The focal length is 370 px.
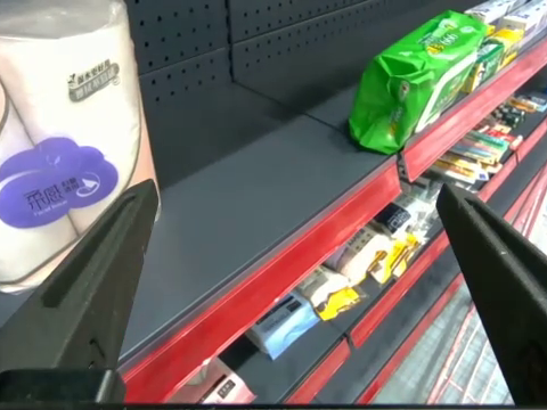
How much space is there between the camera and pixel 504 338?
0.316ft

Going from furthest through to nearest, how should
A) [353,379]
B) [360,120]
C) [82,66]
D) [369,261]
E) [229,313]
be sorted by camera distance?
[353,379]
[369,261]
[360,120]
[229,313]
[82,66]

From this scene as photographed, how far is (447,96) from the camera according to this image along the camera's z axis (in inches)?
17.05

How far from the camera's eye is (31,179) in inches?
10.15

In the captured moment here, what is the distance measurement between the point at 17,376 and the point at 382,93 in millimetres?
395

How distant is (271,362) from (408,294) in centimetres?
67.2

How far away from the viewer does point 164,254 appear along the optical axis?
1.081 feet

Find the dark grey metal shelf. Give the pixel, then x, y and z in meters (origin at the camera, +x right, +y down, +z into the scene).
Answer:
[250, 205], at (-0.024, 0.001, 0.374)

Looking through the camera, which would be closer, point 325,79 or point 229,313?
point 229,313

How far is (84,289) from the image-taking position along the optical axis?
0.280 feet

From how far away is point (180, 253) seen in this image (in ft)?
1.079

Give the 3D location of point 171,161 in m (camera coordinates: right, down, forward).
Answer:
(-0.119, -0.051, 0.437)

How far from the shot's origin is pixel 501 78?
591 mm

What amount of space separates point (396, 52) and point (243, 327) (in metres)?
0.308

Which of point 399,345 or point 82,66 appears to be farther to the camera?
point 399,345

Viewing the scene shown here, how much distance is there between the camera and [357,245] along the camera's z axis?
78.5cm

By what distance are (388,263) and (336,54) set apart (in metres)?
0.433

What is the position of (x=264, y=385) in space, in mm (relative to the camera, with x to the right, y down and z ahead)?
(-15, 315, 647)
